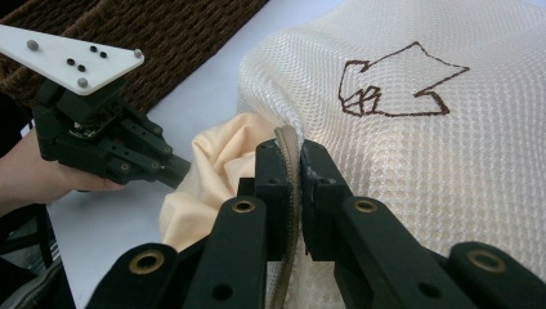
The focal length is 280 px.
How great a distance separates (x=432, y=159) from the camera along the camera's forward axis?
0.113m

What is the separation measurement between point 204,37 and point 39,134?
21.8cm

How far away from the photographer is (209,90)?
338 mm

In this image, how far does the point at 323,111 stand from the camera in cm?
16.3

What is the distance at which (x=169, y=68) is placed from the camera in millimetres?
346

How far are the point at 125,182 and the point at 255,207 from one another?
0.196 metres

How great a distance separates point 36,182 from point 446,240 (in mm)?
308

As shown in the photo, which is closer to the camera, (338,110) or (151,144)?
(338,110)

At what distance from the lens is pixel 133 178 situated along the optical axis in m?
0.230

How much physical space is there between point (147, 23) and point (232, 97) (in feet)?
0.403

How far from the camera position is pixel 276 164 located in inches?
3.54

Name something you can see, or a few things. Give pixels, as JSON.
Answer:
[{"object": "cloth", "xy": [219, 160]}, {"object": "brown line drawing", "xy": [399, 83]}]

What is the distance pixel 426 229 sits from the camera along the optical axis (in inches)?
3.92

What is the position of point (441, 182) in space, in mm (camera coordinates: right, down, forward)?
(64, 11, 106)

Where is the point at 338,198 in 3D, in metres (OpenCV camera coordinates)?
(0.018, 0.012, 0.078)

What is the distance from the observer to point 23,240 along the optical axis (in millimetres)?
1211

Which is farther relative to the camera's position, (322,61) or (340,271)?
(322,61)

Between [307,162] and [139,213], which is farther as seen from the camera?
[139,213]
